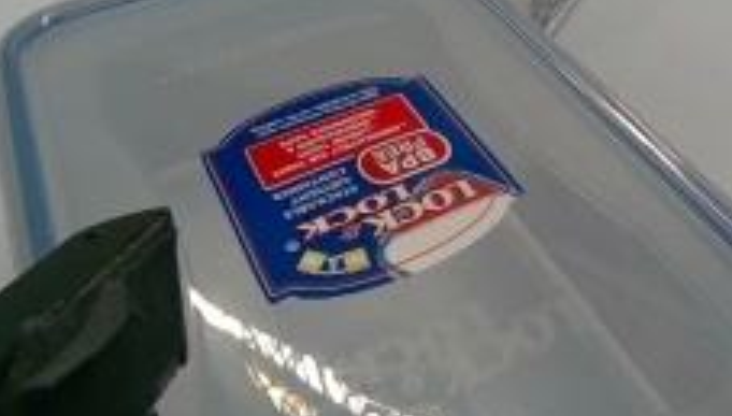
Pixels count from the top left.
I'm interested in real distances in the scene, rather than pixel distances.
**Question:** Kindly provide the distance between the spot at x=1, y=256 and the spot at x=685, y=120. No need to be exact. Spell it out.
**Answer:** Two hundred thirty-three millimetres

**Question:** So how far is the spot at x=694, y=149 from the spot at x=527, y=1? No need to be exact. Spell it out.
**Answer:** Ninety millimetres

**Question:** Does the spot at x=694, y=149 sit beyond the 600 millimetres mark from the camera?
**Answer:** No

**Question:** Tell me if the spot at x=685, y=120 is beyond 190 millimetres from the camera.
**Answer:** Yes

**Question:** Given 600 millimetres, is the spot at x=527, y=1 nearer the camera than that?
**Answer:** Yes

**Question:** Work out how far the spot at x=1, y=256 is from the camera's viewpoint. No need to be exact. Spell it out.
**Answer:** Two hundred thirty millimetres

